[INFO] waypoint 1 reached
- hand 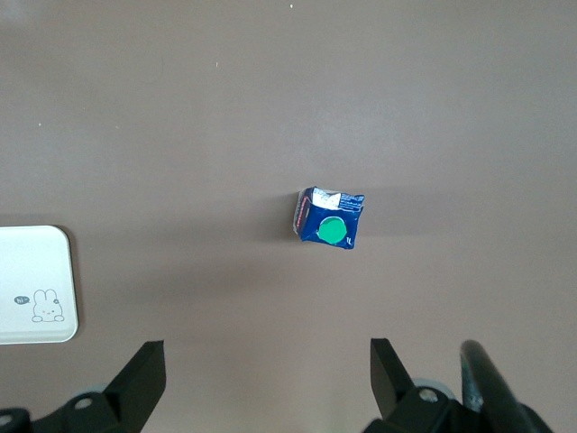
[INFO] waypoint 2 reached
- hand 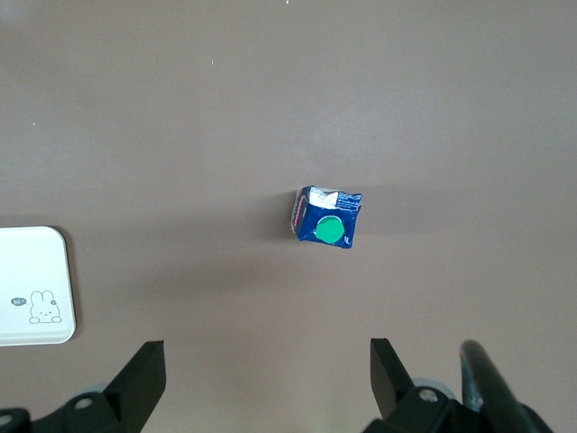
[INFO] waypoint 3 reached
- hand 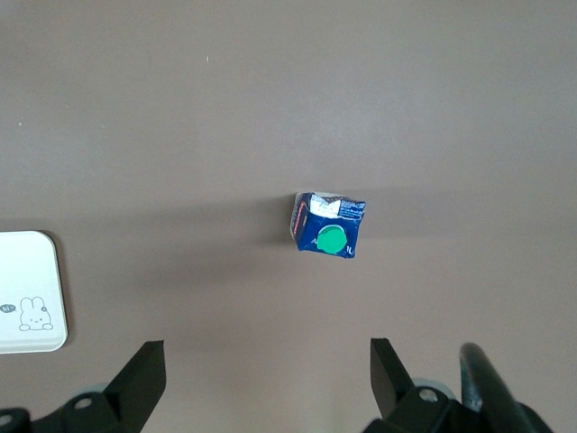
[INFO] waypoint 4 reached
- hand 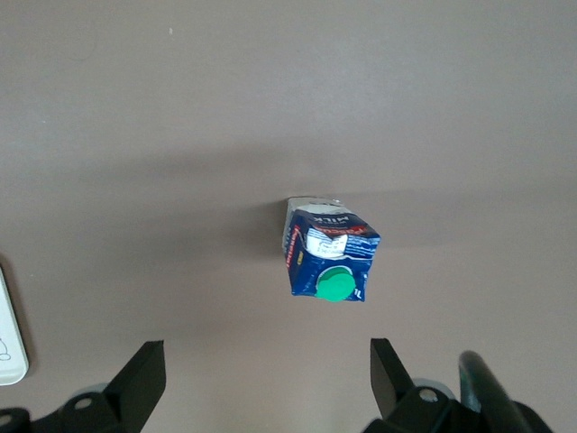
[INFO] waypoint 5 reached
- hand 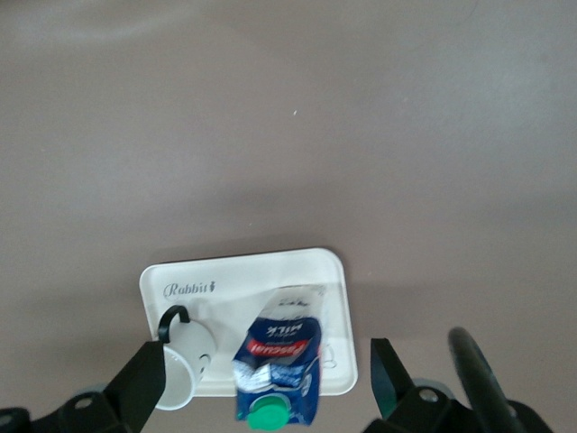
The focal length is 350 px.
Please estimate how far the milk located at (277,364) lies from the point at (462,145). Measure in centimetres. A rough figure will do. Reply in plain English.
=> The real-world distance between the milk located at (277,364) and the point at (462,145) is approximately 33 centimetres.
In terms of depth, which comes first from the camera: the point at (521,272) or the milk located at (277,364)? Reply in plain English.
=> The nearer to the camera, of the point at (521,272) and the milk located at (277,364), is the milk located at (277,364).
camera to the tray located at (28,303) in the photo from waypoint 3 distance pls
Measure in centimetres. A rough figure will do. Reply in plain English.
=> The distance from the camera to the tray located at (28,303) in the photo from waypoint 3 comes out to 61 centimetres.
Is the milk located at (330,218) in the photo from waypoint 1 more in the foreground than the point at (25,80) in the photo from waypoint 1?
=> yes
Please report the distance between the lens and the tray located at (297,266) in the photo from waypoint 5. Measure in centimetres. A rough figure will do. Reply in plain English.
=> In camera coordinates, the tray located at (297,266) in the photo from waypoint 5 has a depth of 48 centimetres.
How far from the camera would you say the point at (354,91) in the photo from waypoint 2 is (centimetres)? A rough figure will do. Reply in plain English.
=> The point at (354,91) in the photo from waypoint 2 has a depth from the camera of 59 centimetres.
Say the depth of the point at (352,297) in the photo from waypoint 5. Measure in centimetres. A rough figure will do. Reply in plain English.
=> The distance from the camera to the point at (352,297) in the photo from waypoint 5 comes out to 48 centimetres.
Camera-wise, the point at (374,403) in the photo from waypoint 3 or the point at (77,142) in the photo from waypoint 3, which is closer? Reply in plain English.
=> Of the point at (374,403) in the photo from waypoint 3 and the point at (77,142) in the photo from waypoint 3, the lower depth value goes to the point at (77,142) in the photo from waypoint 3.
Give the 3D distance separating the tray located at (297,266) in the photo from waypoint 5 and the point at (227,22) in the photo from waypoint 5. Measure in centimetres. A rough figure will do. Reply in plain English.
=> The distance separating the tray located at (297,266) in the photo from waypoint 5 and the point at (227,22) in the photo from waypoint 5 is roughly 33 centimetres.
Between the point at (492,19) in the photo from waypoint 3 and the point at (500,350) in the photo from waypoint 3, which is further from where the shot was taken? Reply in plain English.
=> Between the point at (500,350) in the photo from waypoint 3 and the point at (492,19) in the photo from waypoint 3, the object deeper in the scene is the point at (500,350) in the photo from waypoint 3.
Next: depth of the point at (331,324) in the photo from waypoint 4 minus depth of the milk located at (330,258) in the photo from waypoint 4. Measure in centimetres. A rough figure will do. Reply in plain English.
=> Taking the milk located at (330,258) in the photo from waypoint 4 as the reference, the point at (331,324) in the photo from waypoint 4 is farther away by 25 centimetres.
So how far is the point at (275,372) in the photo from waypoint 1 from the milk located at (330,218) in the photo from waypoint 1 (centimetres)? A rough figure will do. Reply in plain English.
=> A string stretched from the point at (275,372) in the photo from waypoint 1 to the milk located at (330,218) in the photo from waypoint 1 would measure 39 centimetres.
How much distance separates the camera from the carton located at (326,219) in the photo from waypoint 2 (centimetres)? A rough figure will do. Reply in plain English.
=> Relative to the camera, the carton located at (326,219) in the photo from waypoint 2 sits at a depth of 42 centimetres.
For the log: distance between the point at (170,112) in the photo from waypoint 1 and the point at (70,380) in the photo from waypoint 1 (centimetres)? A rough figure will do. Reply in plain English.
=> Taking depth into account, the point at (170,112) in the photo from waypoint 1 and the point at (70,380) in the photo from waypoint 1 are 55 centimetres apart.
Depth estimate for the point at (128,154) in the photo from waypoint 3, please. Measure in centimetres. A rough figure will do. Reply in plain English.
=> In camera coordinates, the point at (128,154) in the photo from waypoint 3 has a depth of 58 centimetres.
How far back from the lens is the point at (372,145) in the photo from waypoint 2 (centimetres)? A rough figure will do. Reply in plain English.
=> The estimated depth of the point at (372,145) in the photo from waypoint 2 from the camera is 60 centimetres.
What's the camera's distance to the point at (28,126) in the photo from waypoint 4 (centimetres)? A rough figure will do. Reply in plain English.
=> The point at (28,126) in the photo from waypoint 4 lies at roughly 45 centimetres from the camera.
